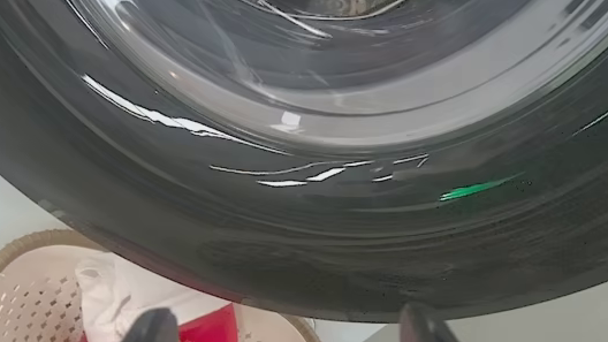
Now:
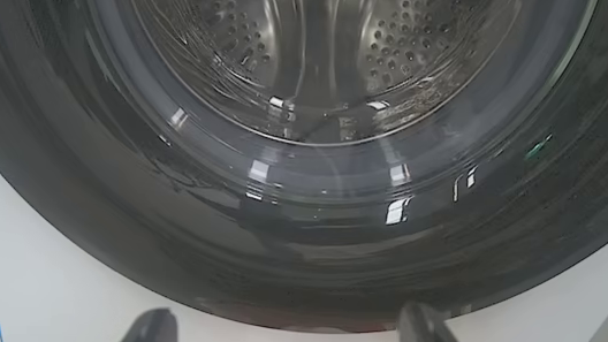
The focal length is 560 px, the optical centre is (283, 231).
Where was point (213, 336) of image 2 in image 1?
hidden
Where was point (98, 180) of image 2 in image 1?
out of view
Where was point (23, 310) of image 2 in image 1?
out of view
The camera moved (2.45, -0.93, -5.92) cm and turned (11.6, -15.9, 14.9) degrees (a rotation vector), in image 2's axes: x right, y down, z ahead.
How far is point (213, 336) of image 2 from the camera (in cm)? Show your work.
Same point in image 1: hidden, so can't triangulate
Depth ~ 50.0 cm
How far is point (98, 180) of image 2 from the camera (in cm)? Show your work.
Same point in image 1: out of view, so can't triangulate
Depth ~ 37.6 cm
